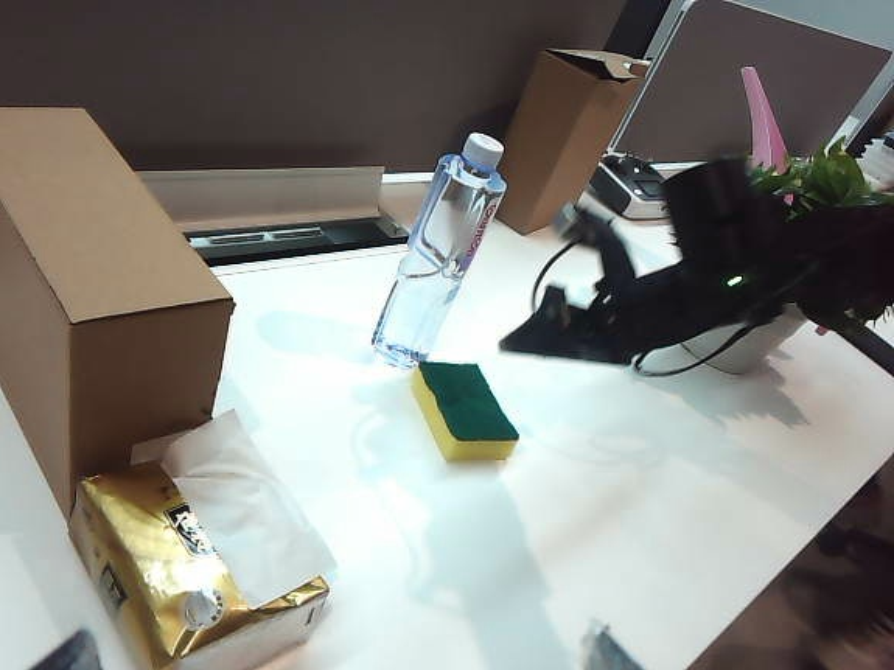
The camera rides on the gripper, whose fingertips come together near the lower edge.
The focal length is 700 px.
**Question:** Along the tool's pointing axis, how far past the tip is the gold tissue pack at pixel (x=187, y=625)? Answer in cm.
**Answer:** 20.0 cm

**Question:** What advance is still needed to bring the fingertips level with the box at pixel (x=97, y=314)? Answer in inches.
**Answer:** 10.6 in

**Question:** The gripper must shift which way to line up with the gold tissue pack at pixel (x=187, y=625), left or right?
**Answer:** left

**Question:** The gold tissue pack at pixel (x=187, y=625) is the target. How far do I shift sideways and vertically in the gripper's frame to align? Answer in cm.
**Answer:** left 11.1 cm, down 22.1 cm

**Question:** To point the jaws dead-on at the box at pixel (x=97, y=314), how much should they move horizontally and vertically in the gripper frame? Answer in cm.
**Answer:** left 15.5 cm, down 7.1 cm

